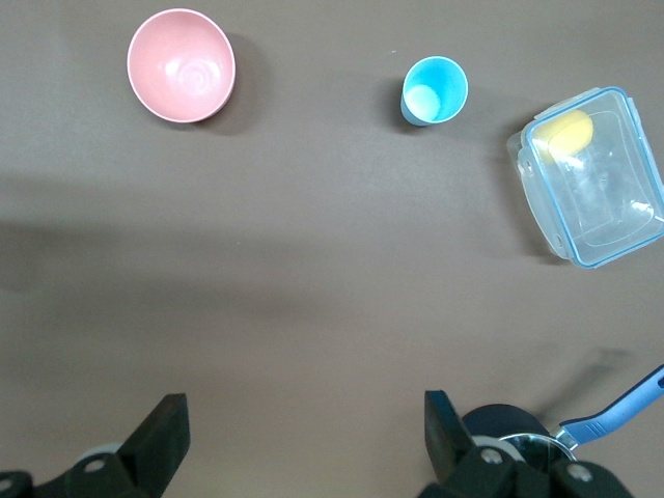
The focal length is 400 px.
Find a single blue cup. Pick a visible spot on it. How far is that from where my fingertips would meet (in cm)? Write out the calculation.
Where the fingertips would meet: pixel (308, 396), depth ~ 16.4 cm
Single blue cup: pixel (434, 90), depth ~ 53.9 cm
Forward = object depth - fingertip depth = 53.9 - 16.4 = 37.5 cm
Right of the fingertips ~ 14.5 cm
Down from the fingertips ~ -27.5 cm
Straight-line distance = sqrt(forward**2 + right**2 + down**2) = sqrt(37.5**2 + 14.5**2 + (-27.5)**2) = 48.7 cm
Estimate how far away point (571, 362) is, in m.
0.598
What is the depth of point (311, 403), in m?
0.607
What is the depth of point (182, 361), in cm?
59.9
